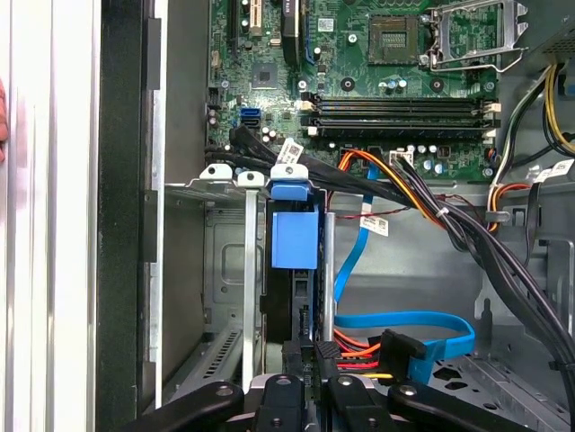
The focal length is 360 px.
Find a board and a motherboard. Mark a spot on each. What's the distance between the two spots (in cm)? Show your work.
Board: pixel (334, 20), depth: about 30.4 cm
Motherboard: pixel (334, 76), depth: about 30.4 cm
Difference in the image plane: about 4.9 cm
Depth difference = 30.4 - 30.4 = 0.0 cm
Total distance = sqrt(difference in the image plane^2 + depth difference^2) = sqrt(4.9^2 + 0.0^2) = 4.9 cm
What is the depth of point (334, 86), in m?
0.304
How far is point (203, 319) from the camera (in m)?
0.312
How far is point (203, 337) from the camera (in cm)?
31.0
